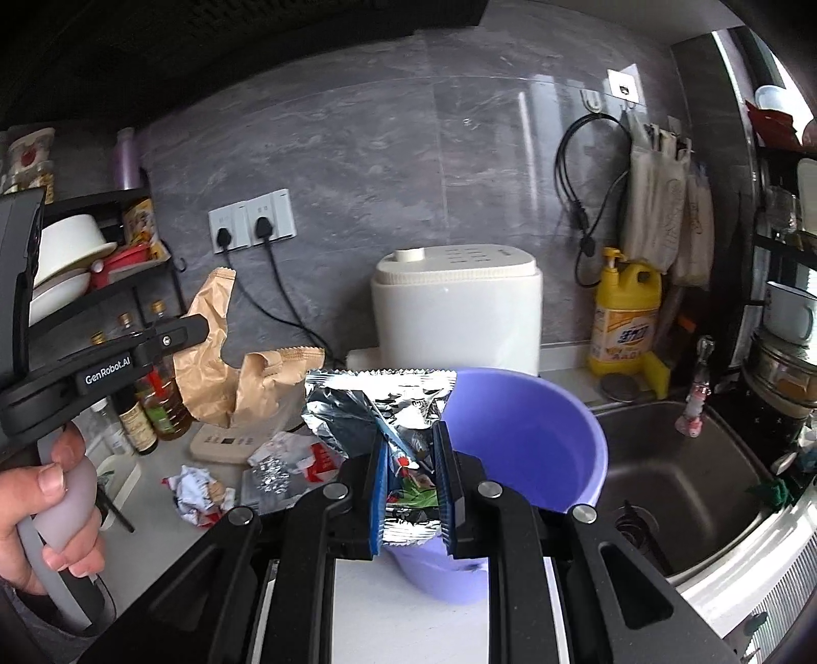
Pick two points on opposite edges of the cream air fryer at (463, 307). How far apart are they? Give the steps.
Actual size ≈ 18.5 cm
Opposite edges: (373, 303), (541, 311)
Size in pixels = √((541 − 373)² + (311 − 303)²) = 168 px
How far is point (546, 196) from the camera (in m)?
0.453
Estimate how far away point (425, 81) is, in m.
0.374
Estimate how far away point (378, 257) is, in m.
0.512
